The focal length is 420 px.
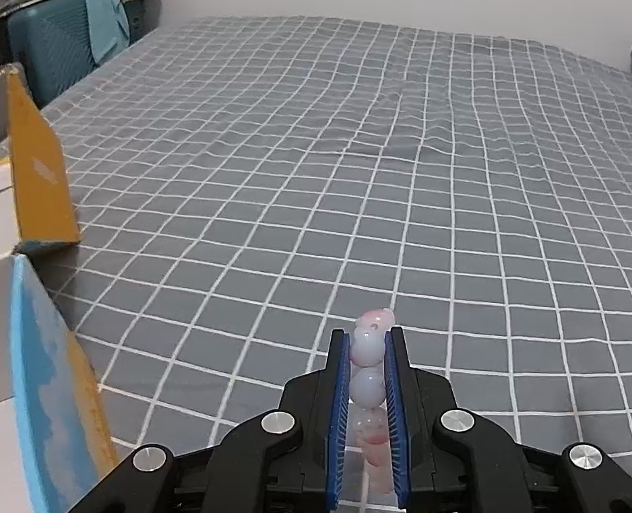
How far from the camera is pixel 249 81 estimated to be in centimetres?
77.5

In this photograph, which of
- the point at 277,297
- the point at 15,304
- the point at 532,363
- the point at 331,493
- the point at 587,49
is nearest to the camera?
the point at 331,493

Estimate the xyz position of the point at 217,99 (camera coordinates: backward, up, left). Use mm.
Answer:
(-720, 289, 188)

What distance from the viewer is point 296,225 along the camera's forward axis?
0.430m

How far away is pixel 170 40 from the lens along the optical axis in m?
0.955

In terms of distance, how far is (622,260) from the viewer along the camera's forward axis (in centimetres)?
37.7

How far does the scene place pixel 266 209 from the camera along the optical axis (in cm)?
45.2

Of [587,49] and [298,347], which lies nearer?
[298,347]

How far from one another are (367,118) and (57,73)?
0.784 metres

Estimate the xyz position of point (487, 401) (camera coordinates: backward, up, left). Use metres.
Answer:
(-0.262, -0.104, -0.119)

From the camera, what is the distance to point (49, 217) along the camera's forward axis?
28.8cm

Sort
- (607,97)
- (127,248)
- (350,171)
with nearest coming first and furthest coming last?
(127,248)
(350,171)
(607,97)

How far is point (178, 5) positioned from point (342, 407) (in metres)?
1.335

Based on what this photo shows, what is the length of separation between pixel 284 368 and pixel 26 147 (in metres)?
0.252

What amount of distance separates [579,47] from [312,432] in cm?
122.9

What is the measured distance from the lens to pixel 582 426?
236 millimetres

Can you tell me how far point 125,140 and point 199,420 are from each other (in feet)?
1.690

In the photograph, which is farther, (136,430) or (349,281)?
(349,281)

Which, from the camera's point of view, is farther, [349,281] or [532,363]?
[349,281]

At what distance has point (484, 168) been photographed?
53.3 cm

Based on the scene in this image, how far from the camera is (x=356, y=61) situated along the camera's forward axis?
0.833m

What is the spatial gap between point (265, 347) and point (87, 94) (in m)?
0.781

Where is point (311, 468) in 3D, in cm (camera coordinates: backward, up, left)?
(-6.8, -3.8, 0.2)
